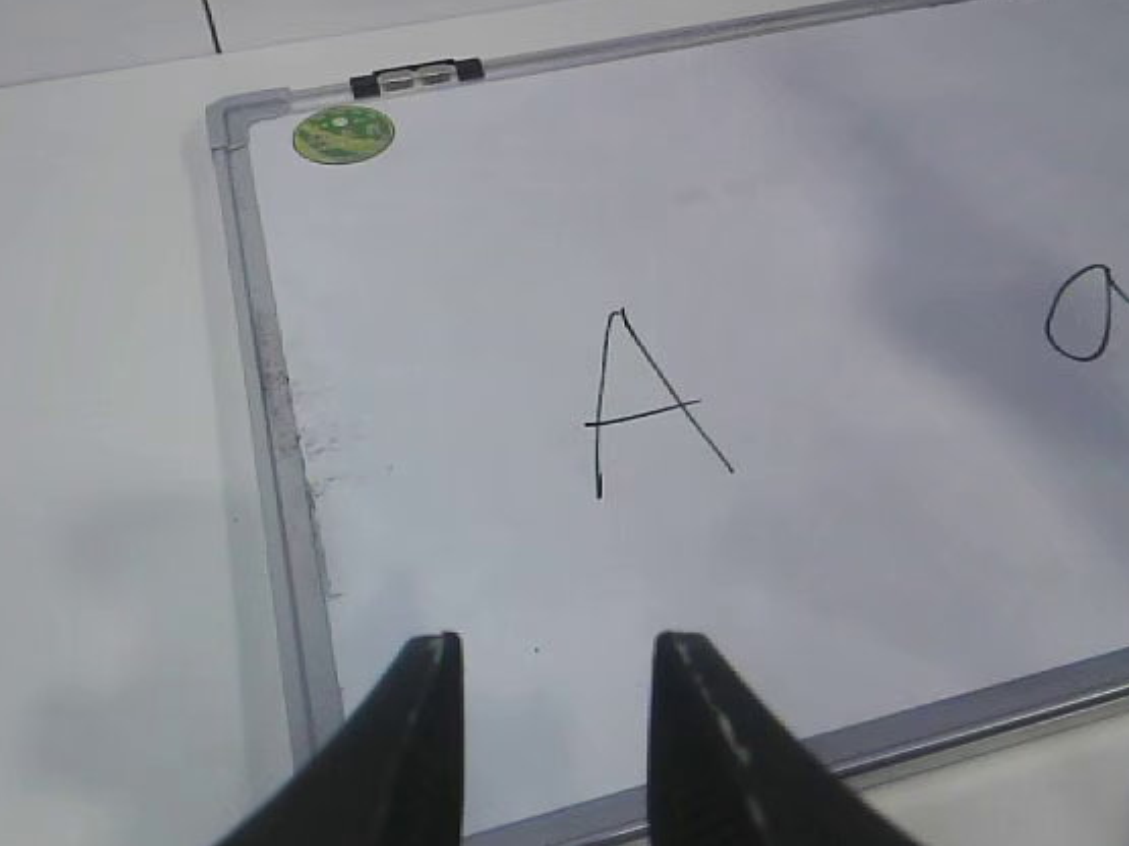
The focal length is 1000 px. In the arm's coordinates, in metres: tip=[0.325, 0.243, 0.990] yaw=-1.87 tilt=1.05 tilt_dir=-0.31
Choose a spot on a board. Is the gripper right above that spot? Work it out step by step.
Board: at (649, 405)
Going straight down, the gripper lands: below the image
Offset right in the image ~ 0.048 m
Offset up in the image ~ 0.225 m
Image right, in the arm's axes = (cos(yaw), sin(yaw)) = (cos(-1.87), sin(-1.87)) = (-0.295, -0.956)
Image up, in the arm's axes = (-sin(yaw), cos(yaw)) = (0.956, -0.295)
Move = offset right * image right + offset up * image up = 0.048 * (-0.295, -0.956) + 0.225 * (0.956, -0.295) = (0.201, -0.112) m
New position = tip + move = (0.325, 0.243) + (0.201, -0.112) = (0.526, 0.131) m
Distance to move = sqrt(0.201**2 + (-0.112)**2) = 0.230 m
Lined up (within 0.02 m)? 0.230 >= 0.02, so no
